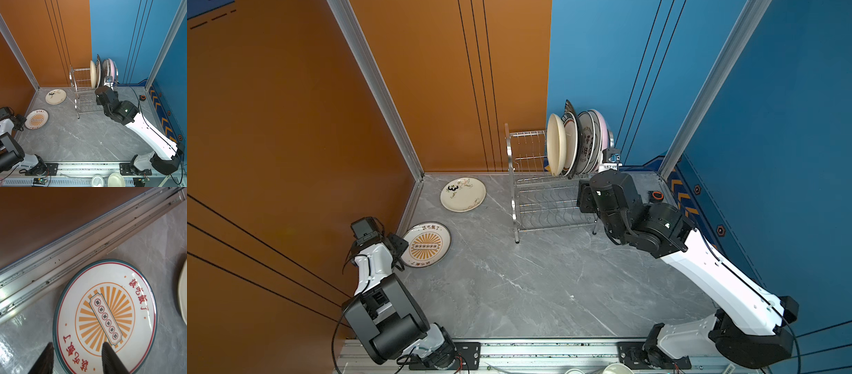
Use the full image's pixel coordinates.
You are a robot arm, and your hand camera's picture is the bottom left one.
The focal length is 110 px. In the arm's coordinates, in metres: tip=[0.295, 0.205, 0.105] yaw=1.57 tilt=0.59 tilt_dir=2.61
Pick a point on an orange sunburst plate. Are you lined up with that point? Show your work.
Orange sunburst plate: pixel (106, 318)
Where the gripper would land: (61, 323)
Error right in the picture ≈ 0.084 m
Error up in the picture ≈ -0.002 m
Picture right, in the arm's axes = (cos(yaw), sin(yaw)) = (cos(1.57), sin(1.57)) = (0.001, 1.000)
Picture up, in the arm's axes = (-sin(yaw), cos(yaw)) = (-1.000, 0.001)
Move = error right * picture right + error up * picture up = 0.084 * (0.001, 1.000) + (-0.002) * (-1.000, 0.001) = (0.002, 0.084) m
Target = tip + move = (0.295, 0.205) + (0.002, 0.084) = (0.297, 0.289) m
Length of the move = sqrt(0.002^2 + 0.084^2) = 0.084 m
Lined up (within 0.02 m)? 0.084 >= 0.02, so no
